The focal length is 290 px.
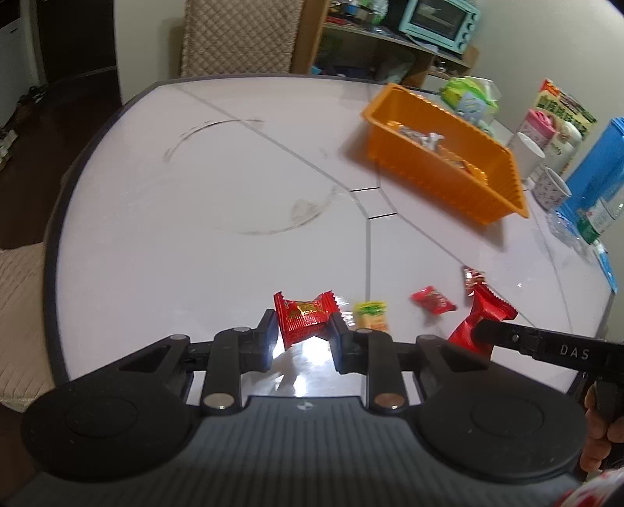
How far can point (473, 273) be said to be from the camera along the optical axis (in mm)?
310

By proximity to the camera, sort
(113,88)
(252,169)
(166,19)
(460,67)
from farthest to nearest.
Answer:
(113,88) > (460,67) > (166,19) > (252,169)

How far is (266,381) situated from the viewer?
21.2 cm

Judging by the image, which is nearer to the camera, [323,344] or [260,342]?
[260,342]

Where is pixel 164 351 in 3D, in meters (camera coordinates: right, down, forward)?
(-0.047, 0.035, 0.085)

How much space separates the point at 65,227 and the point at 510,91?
1654 millimetres

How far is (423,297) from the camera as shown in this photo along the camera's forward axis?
27.7cm

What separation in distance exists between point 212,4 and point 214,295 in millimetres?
1054

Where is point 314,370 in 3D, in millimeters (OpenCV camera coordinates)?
(7, 102, 225)

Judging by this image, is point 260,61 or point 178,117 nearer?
point 178,117

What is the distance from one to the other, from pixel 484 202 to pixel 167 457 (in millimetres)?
435

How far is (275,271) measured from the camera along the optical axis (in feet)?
0.89

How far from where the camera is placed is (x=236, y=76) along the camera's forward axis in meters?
0.50

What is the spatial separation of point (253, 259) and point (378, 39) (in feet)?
5.12

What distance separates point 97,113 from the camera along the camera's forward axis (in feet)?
4.97

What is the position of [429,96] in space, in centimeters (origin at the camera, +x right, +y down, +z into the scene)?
(35.0, -42.5, 68.7)

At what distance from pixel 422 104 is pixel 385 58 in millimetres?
1093

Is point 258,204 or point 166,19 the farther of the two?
point 166,19

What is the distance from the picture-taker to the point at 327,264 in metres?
0.29

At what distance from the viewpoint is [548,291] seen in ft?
1.14

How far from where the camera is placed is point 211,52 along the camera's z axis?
2.874ft

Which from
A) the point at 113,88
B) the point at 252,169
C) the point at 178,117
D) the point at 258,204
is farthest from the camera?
the point at 113,88

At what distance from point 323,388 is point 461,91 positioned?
79.5 cm
